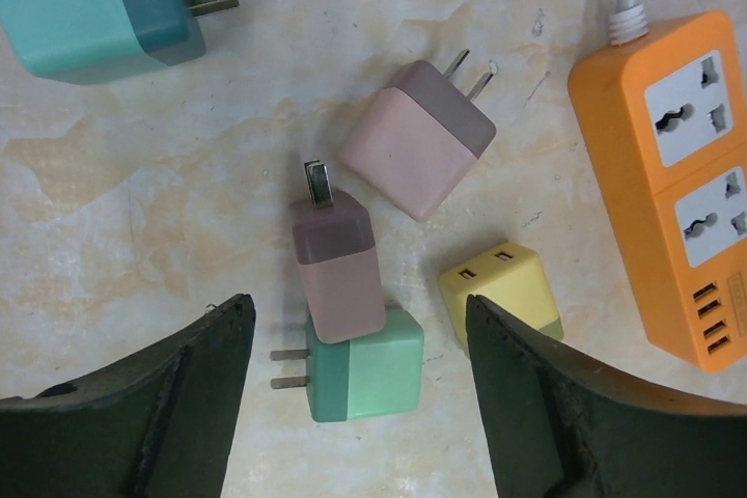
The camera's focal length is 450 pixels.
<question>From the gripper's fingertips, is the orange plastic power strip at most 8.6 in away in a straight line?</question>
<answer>yes</answer>
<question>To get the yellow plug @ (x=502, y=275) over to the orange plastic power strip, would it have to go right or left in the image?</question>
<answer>right</answer>
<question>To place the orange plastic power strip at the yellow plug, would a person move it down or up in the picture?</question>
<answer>down</answer>
